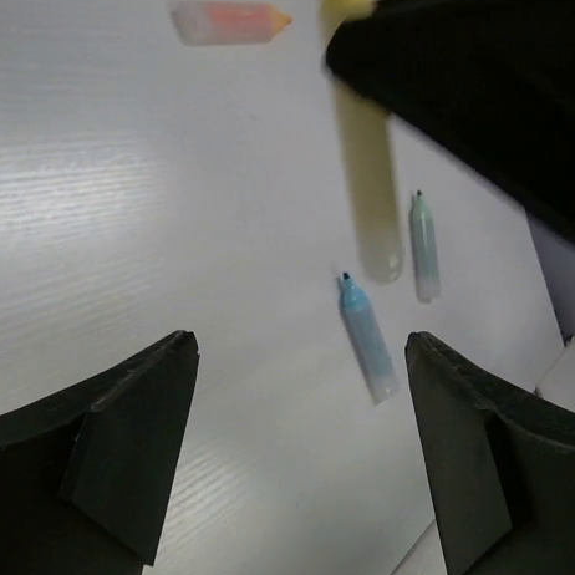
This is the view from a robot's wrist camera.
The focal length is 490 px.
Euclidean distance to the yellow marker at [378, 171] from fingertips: 55 millimeters
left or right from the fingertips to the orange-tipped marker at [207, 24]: left
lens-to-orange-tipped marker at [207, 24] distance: 323 millimeters
